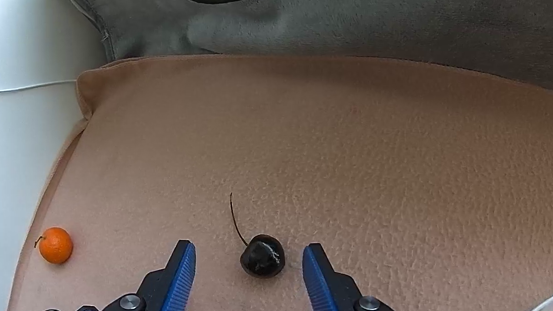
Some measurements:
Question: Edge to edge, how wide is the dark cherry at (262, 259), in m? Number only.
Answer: 0.02

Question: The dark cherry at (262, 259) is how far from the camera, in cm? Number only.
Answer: 15

